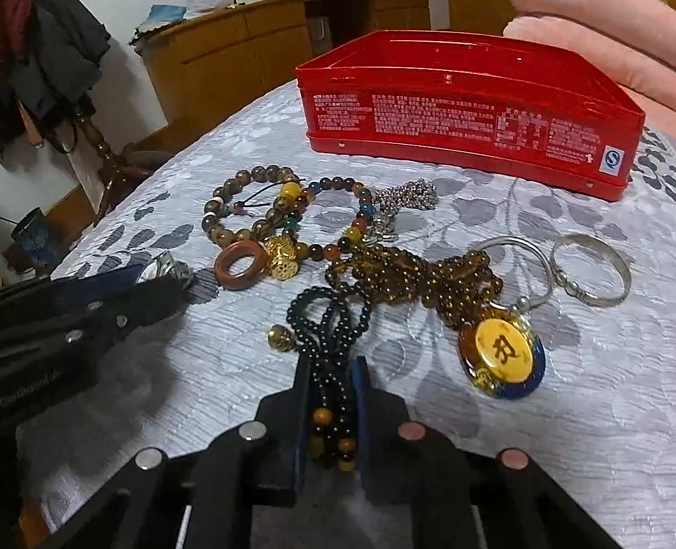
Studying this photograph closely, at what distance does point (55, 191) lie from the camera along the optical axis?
1231 millimetres

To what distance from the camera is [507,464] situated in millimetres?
62

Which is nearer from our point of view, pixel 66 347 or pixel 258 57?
pixel 66 347

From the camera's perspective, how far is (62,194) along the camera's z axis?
1.269 m

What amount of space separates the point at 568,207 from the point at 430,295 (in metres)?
0.123

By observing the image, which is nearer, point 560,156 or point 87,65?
point 560,156

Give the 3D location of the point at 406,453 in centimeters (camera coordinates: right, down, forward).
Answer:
(1.6, 4.2, 7.1)

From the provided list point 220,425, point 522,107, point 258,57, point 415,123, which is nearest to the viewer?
point 220,425

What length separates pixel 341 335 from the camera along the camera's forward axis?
130mm

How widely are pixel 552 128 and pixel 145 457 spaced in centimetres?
24.3

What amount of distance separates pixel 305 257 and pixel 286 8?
180.9 centimetres

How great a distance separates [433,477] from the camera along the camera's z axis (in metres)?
0.060

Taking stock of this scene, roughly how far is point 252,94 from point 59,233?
1.242 metres

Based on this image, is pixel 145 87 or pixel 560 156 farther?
pixel 145 87

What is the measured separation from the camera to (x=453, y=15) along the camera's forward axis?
111.64 inches

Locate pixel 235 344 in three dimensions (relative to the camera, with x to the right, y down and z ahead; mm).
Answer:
(-45, 31, 142)

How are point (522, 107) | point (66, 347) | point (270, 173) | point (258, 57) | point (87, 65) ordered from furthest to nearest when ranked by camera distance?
point (258, 57) > point (87, 65) > point (270, 173) > point (522, 107) > point (66, 347)

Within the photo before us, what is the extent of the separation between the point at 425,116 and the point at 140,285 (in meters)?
0.190

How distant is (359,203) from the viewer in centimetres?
19.3

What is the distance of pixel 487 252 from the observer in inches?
6.19

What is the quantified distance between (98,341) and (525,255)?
0.631 feet

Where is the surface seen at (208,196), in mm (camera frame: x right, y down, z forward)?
(-96, -59, 233)

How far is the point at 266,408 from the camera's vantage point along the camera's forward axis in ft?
0.288
